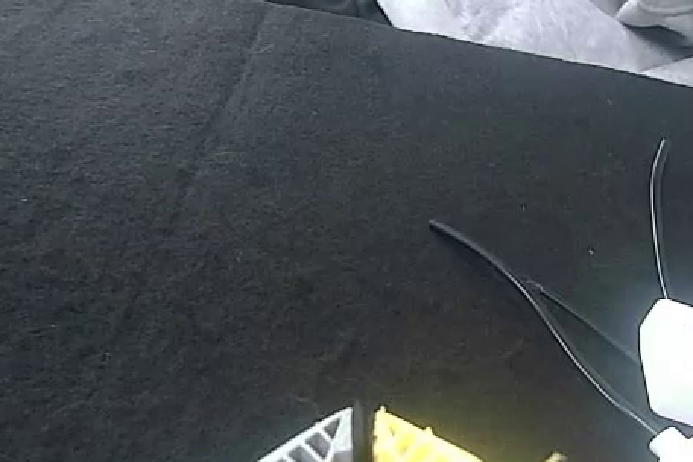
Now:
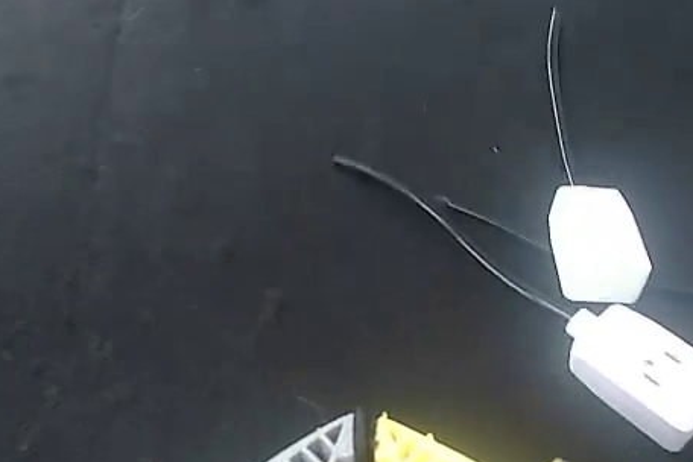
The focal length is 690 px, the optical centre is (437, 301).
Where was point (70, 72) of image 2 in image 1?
[190, 83]
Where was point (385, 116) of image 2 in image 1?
[486, 194]
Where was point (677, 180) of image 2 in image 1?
out of view
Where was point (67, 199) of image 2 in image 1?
[157, 195]
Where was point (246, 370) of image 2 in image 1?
[302, 405]
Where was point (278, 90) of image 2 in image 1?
[387, 147]
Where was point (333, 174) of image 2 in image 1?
[428, 234]
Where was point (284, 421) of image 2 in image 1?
out of view
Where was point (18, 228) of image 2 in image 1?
[101, 209]
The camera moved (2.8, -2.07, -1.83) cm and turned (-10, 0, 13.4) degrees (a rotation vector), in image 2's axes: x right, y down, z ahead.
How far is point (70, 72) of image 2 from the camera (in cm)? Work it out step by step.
Match in image 1: (190, 83)
Lens distortion: small
With the camera's turn undone = (190, 83) rotated by (10, 0, -13.4) degrees = (112, 12)
Shift in y = 12 - 72 = -60 px
Pixels from centre = 12 - 301 = -289 px
Depth = (focal length * move down - pixels from centre * move ahead) / shift = (690 * (-2.07) - (-289) * (-1.83)) / (-60) = (-1428.3 - 528.87) / (-60) = -1957.17 / (-60) = 32.6 cm
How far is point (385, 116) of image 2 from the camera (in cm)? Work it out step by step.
Match in image 1: (486, 194)
Lens distortion: small
With the camera's turn undone = (486, 194) rotated by (10, 0, -13.4) degrees = (446, 58)
Shift in x = 446 - 385 = 61 px
Pixels from centre = 446 - 437 = 9 px
Depth = (focal length * move right - pixels from centre * move ahead) / shift = (690 * 2.8 - 9 * (-1.83)) / 61 = (1932 - (-16.47)) / 61 = 1948.47 / 61 = 31.9 cm
